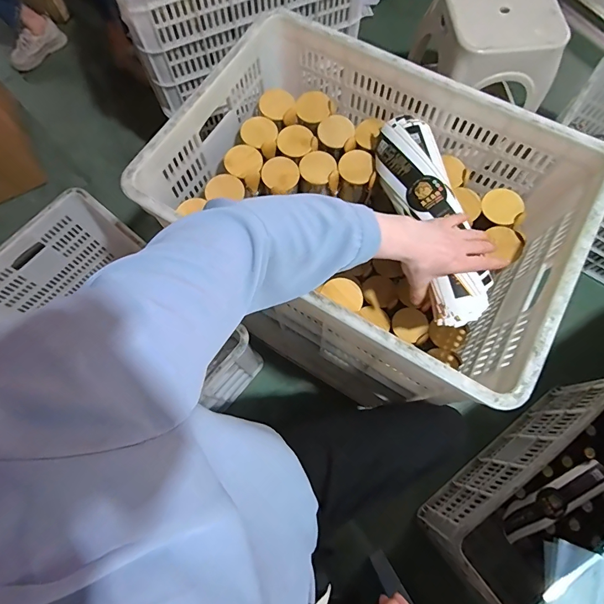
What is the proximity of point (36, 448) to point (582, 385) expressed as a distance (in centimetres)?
120.1

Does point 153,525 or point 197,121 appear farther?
point 197,121

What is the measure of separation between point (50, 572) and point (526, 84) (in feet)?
4.214

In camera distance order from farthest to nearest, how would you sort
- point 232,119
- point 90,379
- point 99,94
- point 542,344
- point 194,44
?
point 99,94 → point 194,44 → point 232,119 → point 542,344 → point 90,379

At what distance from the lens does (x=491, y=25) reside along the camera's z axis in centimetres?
94.9

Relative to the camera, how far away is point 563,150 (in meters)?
0.570

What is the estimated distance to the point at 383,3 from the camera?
61.27 inches

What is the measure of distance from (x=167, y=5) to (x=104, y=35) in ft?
2.447

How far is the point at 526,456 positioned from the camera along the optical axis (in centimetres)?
89.4

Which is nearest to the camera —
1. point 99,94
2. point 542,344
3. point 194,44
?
point 542,344

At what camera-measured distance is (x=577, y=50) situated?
51.91 inches

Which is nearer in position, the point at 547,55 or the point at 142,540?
the point at 142,540

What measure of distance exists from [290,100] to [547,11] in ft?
2.484

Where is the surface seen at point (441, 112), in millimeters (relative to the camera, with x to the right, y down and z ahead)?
(230, -313, 632)

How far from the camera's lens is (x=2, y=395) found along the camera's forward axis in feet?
0.507

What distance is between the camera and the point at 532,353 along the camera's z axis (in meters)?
0.462

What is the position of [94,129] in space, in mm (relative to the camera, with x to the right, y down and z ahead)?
(-714, -593, 1315)

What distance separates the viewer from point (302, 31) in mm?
632

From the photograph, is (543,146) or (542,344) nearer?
(542,344)

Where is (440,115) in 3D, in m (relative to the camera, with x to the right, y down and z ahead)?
(0.231, -0.310, 0.636)

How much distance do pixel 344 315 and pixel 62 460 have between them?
14.26 inches

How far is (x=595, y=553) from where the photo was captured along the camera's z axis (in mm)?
498

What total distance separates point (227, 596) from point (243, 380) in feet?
2.836
